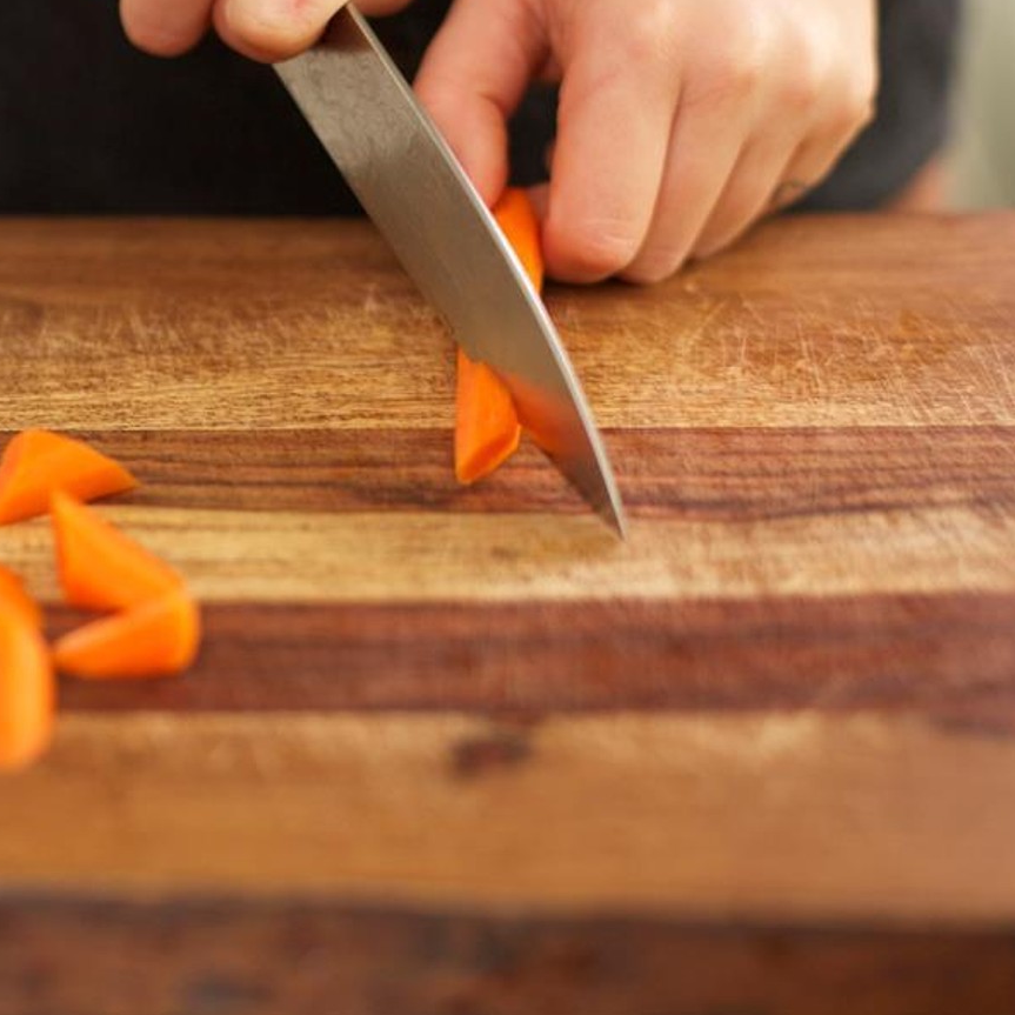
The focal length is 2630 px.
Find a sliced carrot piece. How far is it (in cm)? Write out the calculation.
Location: (481, 382)
Edge pixels: (472, 482), (525, 191)
Apparent size = √((525 - 472)² + (482 - 191)²) = 296 px
Real size ≈ 7.7 cm
Depth = focal length × real size / apparent size = 2630 × 7.7 / 296 = 68.4 cm
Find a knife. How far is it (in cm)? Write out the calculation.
Location: (449, 240)
Edge pixels: (321, 41), (623, 533)
Apparent size = √((623 - 321)² + (533 - 41)²) = 577 px
Real size ≈ 15.5 cm
Depth = focal length × real size / apparent size = 2630 × 15.5 / 577 = 70.6 cm
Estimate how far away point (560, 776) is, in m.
0.563
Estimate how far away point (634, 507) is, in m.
0.655
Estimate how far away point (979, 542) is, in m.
0.634
